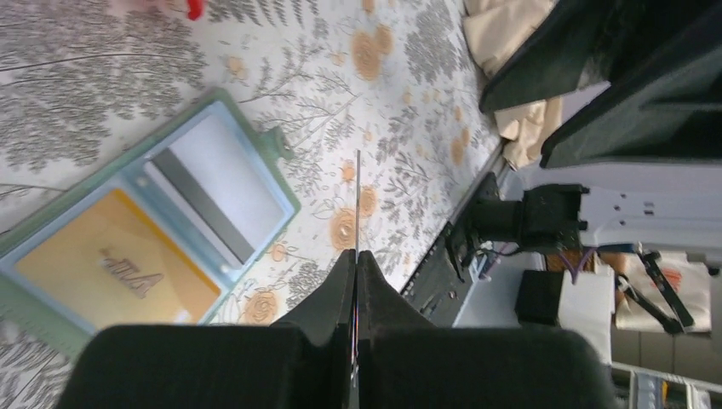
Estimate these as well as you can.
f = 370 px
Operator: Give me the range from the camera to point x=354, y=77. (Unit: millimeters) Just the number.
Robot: 346
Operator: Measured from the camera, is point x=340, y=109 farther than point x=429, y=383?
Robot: Yes
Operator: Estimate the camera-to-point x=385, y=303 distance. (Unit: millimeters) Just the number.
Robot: 89
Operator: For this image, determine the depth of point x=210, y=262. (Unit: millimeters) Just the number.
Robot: 223
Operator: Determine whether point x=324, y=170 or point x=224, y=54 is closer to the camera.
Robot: point x=224, y=54
